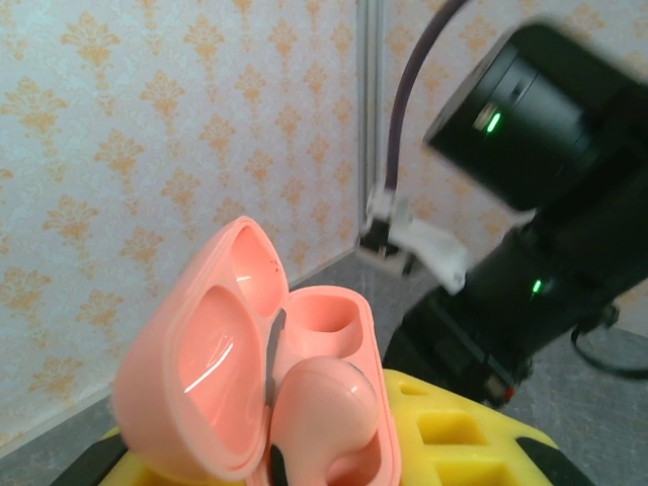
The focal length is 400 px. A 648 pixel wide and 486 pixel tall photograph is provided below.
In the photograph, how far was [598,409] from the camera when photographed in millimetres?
453

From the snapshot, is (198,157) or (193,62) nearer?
(193,62)

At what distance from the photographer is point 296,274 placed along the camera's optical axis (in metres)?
0.781

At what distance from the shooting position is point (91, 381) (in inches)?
20.64

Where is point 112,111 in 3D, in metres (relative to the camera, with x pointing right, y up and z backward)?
(-0.243, 0.155, -0.465)

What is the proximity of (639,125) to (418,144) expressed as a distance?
0.628 meters

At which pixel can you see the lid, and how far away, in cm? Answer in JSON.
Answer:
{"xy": [204, 354], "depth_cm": 5.9}

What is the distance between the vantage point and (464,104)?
16.4 cm

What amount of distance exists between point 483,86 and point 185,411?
163mm

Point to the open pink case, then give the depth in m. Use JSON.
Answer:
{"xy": [253, 375], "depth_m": 0.064}

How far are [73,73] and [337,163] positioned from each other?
47.7 centimetres

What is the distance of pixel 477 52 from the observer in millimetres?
641

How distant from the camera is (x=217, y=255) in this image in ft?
0.230

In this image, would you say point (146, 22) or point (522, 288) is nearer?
point (522, 288)

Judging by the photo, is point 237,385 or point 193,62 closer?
point 237,385

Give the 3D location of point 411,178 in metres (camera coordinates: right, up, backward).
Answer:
(0.186, 0.131, -0.802)

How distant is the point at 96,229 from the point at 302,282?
0.367 m

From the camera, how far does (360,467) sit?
5.6cm

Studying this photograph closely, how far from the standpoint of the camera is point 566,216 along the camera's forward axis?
0.608ft
